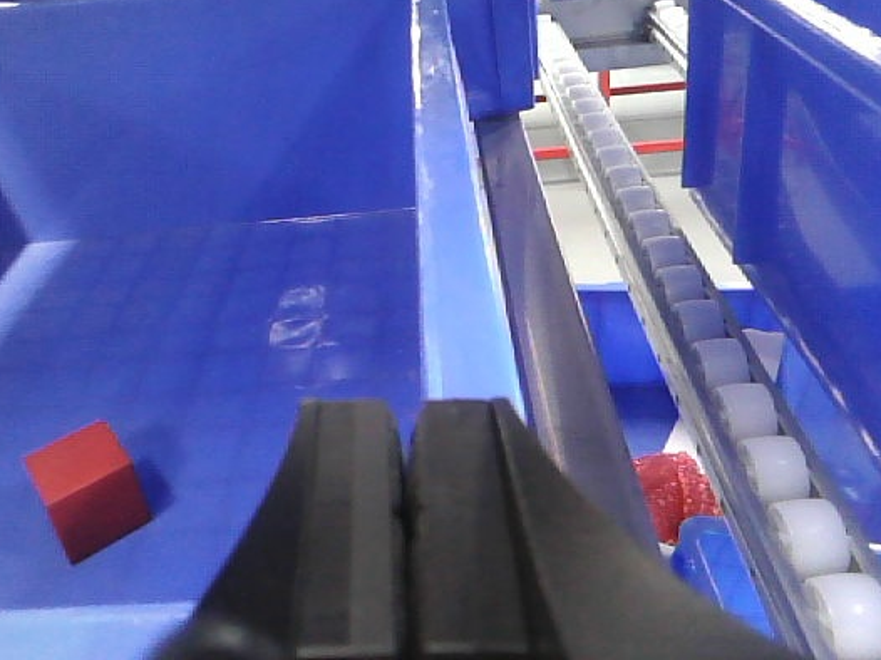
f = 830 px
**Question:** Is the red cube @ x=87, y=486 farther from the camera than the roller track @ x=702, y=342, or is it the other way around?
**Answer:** The roller track, I'd say.

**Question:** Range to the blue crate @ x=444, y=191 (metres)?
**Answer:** It's about 0.236 m away.

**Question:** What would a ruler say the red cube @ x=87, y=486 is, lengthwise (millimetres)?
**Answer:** Looks like 48 mm.

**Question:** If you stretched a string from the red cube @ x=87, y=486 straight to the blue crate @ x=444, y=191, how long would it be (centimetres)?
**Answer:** 20.3 cm or so.

